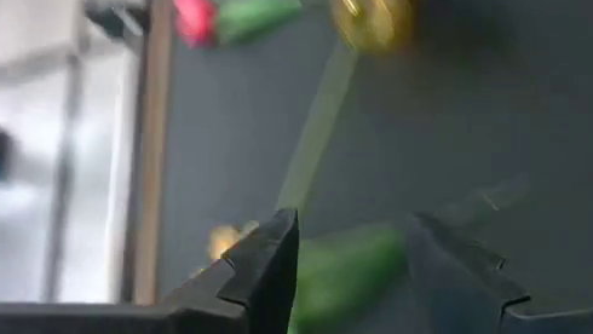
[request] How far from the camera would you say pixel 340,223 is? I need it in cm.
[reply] Around 36 cm.
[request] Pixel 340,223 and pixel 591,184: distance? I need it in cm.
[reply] The distance is about 20 cm.
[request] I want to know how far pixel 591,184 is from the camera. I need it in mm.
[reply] I'd say 281 mm.
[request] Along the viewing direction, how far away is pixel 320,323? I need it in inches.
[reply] About 14 in from the camera.
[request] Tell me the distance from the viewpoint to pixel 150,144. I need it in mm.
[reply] I'd estimate 467 mm.
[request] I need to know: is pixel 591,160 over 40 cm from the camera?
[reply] no
